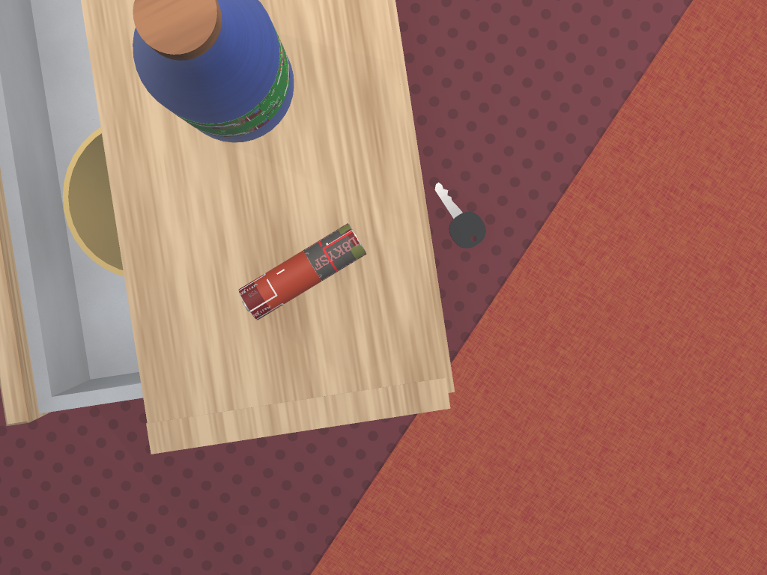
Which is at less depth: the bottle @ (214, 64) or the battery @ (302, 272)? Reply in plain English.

Depth-wise, of the bottle @ (214, 64) and the battery @ (302, 272), the nearer is the bottle.

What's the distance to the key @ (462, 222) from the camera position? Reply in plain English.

The camera's distance to the key @ (462, 222) comes out to 1103mm.

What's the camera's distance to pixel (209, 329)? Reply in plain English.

The depth at pixel (209, 329) is 775mm.

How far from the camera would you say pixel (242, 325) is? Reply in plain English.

Pixel (242, 325) has a depth from the camera of 775mm.

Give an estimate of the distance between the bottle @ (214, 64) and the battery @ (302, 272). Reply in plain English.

The distance of the bottle @ (214, 64) from the battery @ (302, 272) is about 187mm.

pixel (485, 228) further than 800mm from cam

yes

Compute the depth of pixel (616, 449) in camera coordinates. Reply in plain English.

Pixel (616, 449) lies at roughly 1921mm from the camera.

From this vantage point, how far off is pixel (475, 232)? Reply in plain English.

In camera coordinates, pixel (475, 232) has a depth of 1103mm.

